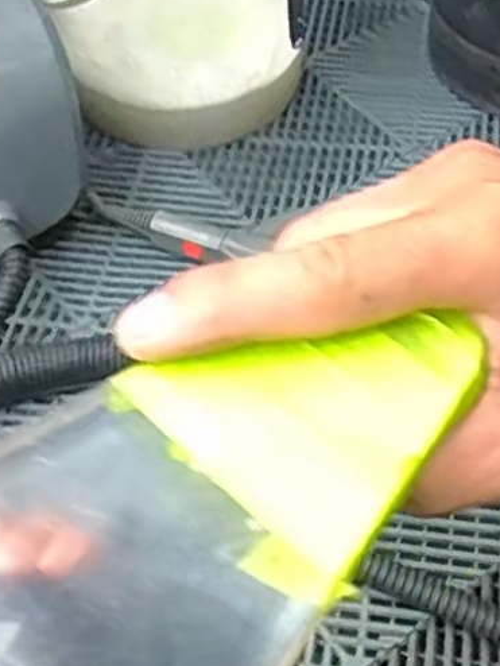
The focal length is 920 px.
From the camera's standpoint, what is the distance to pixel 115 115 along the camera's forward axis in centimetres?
96.5

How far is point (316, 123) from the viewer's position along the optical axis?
39.16 inches

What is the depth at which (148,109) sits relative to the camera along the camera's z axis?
0.948 m

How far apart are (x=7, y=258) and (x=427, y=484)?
25.10 inches

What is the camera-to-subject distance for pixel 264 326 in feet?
0.651

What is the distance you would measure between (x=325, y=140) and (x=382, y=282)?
803mm

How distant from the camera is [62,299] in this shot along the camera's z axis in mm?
863

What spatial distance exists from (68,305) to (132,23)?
26.2 centimetres

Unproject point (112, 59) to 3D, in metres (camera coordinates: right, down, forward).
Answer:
(-0.127, -0.257, 0.895)

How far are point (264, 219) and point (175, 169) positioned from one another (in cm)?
11.6

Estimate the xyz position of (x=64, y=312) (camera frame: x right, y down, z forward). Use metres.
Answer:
(-0.165, -0.018, 0.852)

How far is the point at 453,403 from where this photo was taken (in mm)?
204

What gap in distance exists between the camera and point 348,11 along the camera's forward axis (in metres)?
1.105

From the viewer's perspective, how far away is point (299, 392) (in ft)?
0.670

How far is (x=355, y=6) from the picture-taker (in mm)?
1110

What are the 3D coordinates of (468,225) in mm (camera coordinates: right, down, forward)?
(48, -23, 200)
